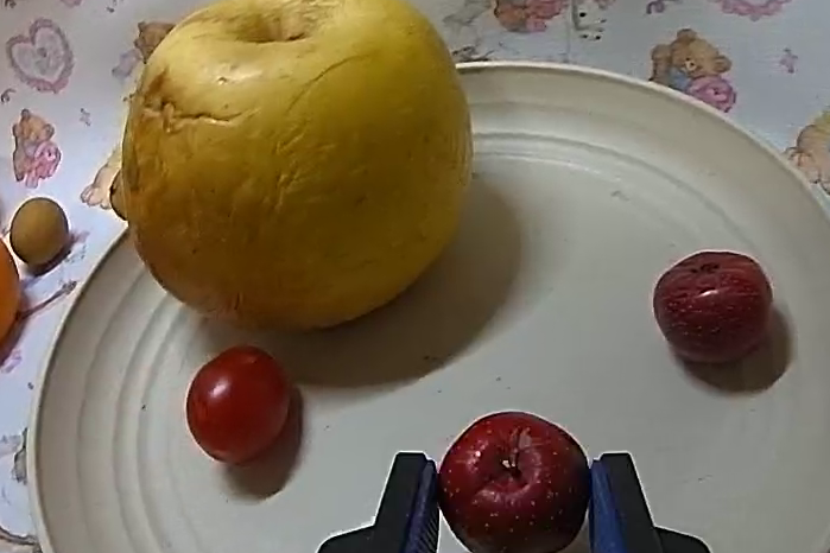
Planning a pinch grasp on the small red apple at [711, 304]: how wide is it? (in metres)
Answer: about 0.026 m
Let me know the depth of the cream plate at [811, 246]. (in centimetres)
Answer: about 16.1 cm
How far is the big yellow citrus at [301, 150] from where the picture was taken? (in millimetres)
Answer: about 137 mm
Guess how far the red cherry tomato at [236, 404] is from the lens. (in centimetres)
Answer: about 15.0 cm
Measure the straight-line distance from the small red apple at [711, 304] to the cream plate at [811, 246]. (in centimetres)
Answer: about 3.4 cm
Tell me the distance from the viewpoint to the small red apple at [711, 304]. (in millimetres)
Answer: about 149 mm
